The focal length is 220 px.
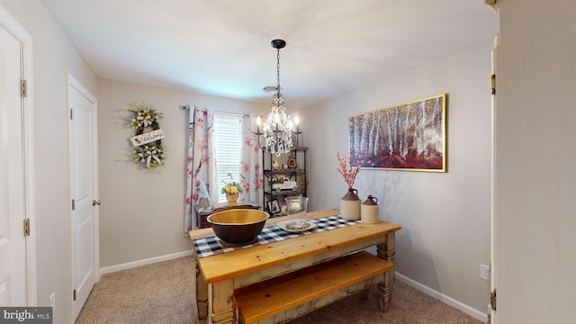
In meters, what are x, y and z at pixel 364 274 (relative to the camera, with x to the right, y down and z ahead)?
(0.62, 0.92, 1.79)

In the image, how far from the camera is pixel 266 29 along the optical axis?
1.69 meters

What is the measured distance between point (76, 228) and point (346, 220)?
251 centimetres

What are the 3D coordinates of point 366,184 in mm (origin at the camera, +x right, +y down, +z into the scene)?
(1060, 309, 2939)

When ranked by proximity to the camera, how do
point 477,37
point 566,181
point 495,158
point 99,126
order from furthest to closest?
1. point 99,126
2. point 477,37
3. point 495,158
4. point 566,181

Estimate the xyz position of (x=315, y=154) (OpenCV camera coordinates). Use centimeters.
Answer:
(48, -13, 385)

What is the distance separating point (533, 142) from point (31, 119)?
2211 millimetres

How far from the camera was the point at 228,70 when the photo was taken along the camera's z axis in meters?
2.45

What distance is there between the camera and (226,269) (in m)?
1.26

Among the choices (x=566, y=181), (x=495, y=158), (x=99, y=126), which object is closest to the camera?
(x=566, y=181)

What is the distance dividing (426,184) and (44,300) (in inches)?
126

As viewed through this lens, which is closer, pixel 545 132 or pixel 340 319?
pixel 545 132

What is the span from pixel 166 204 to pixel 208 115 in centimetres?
140

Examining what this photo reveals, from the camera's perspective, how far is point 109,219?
2.71 m

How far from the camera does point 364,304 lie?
2.12 m

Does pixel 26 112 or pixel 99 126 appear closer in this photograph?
pixel 26 112

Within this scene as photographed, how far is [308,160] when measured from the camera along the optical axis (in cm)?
402

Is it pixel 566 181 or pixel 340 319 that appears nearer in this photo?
pixel 566 181

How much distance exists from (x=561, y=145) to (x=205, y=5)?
1.80 meters

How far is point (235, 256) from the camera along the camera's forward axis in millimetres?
1417

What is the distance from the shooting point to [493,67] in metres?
0.64

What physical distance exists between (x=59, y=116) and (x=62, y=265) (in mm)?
1132

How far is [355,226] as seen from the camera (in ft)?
6.57
